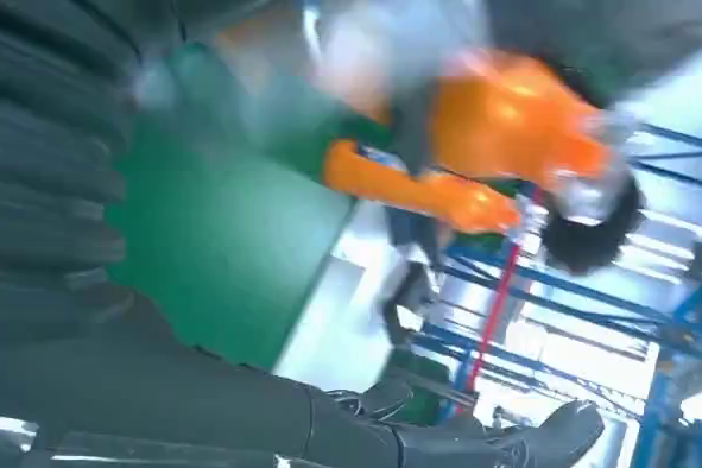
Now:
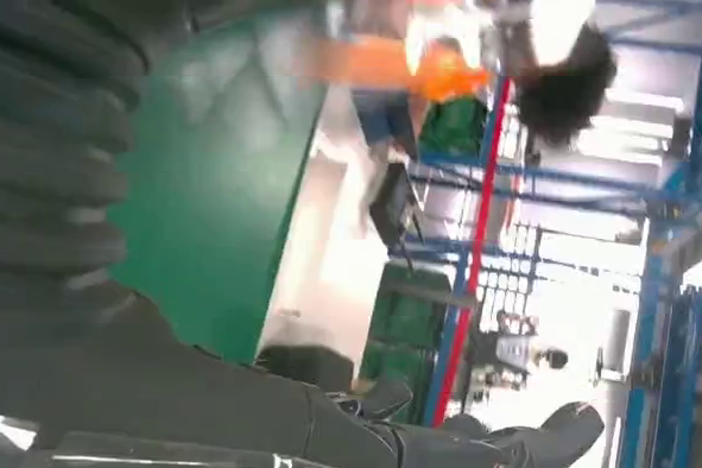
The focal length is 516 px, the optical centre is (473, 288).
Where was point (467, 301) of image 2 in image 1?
[464, 396]
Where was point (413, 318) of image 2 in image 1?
[407, 407]
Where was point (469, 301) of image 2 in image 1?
[467, 396]
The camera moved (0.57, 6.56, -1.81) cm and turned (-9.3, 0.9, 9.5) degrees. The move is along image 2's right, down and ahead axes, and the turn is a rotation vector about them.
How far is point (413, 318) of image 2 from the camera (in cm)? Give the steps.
Same point in image 1: (407, 407)
Lens distortion: small
Without the rotation = (407, 407) rotated by (9.3, -0.9, -9.5) degrees = (414, 331)
Disparity in y = 331 - 318 = 13 px
Pixels from centre = 331 - 288 = 43 px
Depth = (focal length * move down - pixels from centre * move ahead) / disparity = (516 * 6.56 - 43 * (-1.81)) / 13 = (3384.96 - (-77.83)) / 13 = 3462.79 / 13 = 266.4 cm
